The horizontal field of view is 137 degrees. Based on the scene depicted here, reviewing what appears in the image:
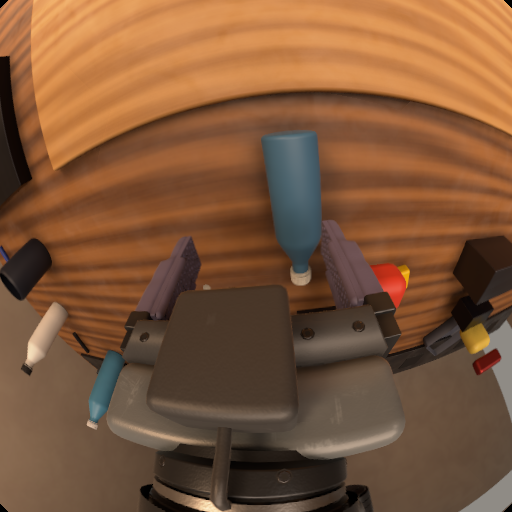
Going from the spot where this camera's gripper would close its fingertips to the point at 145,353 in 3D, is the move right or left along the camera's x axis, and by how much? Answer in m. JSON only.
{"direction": "left", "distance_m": 0.041}

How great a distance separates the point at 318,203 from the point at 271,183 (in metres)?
0.049

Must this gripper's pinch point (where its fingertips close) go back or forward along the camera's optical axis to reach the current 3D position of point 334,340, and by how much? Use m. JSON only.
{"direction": "back", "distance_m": 0.096}

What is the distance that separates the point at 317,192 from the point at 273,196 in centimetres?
4.2

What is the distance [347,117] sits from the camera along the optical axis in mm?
177

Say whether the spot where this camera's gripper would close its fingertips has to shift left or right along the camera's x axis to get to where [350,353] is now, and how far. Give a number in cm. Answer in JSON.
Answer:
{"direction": "right", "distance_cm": 2.8}

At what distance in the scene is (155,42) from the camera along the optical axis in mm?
118

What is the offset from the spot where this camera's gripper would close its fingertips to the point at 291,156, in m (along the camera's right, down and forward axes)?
(0.028, -0.073, 0.004)

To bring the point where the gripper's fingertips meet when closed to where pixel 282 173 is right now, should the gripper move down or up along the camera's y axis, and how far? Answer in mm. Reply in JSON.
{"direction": "up", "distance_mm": 61}

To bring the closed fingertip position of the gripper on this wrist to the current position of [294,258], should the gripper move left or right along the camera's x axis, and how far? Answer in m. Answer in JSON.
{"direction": "right", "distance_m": 0.042}

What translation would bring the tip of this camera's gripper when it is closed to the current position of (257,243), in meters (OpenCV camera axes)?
(0.001, -0.007, 0.118)

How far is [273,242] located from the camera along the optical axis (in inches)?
10.79

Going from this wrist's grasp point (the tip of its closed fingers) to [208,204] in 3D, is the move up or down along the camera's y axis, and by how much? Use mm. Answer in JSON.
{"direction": "up", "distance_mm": 52}

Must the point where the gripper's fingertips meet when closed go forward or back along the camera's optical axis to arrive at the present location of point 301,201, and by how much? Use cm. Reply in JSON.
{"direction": "forward", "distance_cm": 2.8}

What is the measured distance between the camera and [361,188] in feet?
0.737

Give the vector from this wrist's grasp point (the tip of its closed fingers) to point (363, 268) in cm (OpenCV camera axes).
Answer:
(5.3, 1.5, -5.9)

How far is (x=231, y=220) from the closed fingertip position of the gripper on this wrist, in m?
0.109

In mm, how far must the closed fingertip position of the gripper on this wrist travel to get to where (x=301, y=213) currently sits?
62

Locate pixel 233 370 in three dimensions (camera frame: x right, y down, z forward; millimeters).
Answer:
(-4, 22, 38)

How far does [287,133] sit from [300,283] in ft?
0.577
